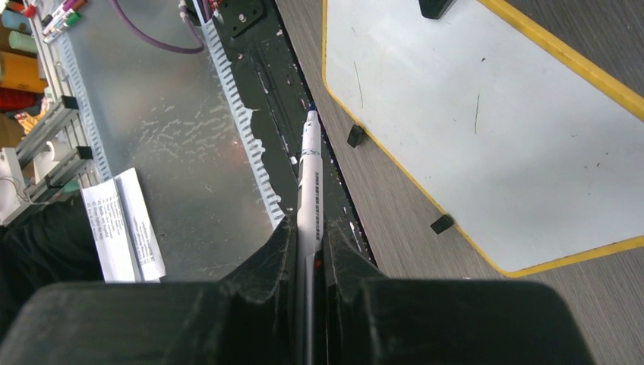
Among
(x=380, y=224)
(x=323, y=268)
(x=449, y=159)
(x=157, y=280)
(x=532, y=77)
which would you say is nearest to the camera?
(x=323, y=268)

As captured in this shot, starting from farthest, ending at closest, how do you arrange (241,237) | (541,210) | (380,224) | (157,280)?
(157,280), (241,237), (380,224), (541,210)

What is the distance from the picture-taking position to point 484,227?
33.3 centimetres

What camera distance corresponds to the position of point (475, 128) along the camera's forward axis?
260mm

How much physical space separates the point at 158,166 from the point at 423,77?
0.497 m

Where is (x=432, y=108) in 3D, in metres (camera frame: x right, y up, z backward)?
(0.100, 0.068, -0.285)

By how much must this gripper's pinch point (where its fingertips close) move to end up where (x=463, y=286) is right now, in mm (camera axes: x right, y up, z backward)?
(18, 7, 115)

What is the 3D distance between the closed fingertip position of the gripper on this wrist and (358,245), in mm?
291

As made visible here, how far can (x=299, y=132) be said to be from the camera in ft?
1.494

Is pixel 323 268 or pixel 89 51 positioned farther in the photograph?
pixel 89 51

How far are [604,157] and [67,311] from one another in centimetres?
25.1

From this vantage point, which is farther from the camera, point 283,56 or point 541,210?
point 283,56

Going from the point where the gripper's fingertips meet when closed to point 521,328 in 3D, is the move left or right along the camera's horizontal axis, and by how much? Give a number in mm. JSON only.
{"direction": "right", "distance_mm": 23}

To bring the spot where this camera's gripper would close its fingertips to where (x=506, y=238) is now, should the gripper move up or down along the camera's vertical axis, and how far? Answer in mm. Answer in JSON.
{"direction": "down", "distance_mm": 32}

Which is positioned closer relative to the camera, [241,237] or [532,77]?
[532,77]

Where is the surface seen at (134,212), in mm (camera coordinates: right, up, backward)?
(-348, -49, -618)

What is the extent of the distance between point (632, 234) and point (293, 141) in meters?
0.357

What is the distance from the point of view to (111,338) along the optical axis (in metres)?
0.031

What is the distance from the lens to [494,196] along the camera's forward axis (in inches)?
11.45

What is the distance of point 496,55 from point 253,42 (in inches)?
14.35

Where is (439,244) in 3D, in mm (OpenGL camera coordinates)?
(141, -67, -382)

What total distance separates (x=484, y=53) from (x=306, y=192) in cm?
16.6

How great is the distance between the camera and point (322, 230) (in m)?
0.123

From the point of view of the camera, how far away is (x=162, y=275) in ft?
1.994

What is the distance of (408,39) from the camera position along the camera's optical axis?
25.2 cm

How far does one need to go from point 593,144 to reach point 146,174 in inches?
25.12

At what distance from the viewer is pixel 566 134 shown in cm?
20.1
